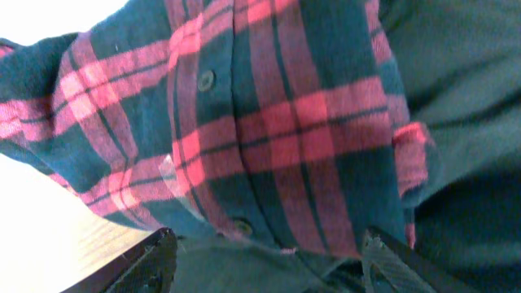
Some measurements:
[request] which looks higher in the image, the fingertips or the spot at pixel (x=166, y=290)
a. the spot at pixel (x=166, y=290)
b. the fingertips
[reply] b. the fingertips
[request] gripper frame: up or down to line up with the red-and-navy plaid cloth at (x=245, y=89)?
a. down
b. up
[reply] b. up
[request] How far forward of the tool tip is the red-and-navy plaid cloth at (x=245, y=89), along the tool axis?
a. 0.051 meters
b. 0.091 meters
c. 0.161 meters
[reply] a. 0.051 meters
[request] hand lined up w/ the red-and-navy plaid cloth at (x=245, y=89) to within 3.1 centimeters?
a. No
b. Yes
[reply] a. No
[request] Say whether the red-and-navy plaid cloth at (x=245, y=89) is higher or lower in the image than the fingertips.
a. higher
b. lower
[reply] a. higher
